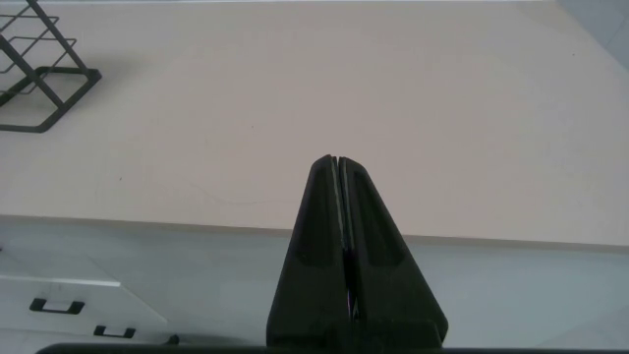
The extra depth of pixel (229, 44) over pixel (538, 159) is 8 inches.
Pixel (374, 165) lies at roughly 15 inches from the camera.
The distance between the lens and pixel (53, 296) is 25 inches.
